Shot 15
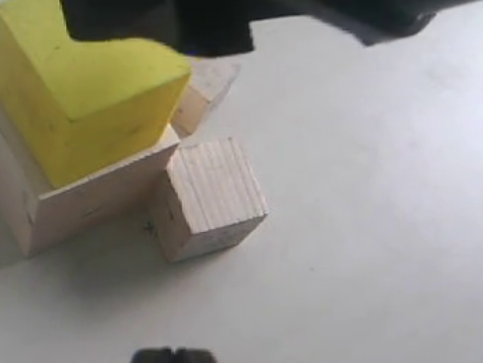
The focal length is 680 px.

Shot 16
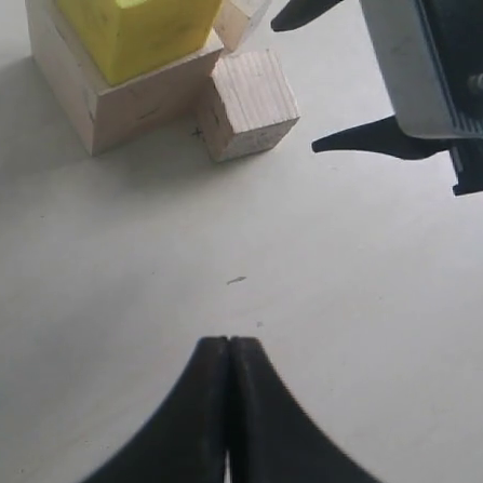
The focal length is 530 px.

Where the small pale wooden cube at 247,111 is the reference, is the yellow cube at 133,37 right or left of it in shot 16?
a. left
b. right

a. left

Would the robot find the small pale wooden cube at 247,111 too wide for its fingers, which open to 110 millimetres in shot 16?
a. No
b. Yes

a. No

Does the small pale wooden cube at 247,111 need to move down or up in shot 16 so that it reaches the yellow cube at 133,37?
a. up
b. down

a. up

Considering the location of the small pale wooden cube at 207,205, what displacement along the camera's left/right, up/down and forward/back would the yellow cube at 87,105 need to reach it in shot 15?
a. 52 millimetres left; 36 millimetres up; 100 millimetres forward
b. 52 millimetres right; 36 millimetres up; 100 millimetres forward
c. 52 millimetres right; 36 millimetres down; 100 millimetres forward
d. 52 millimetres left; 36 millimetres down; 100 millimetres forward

c. 52 millimetres right; 36 millimetres down; 100 millimetres forward

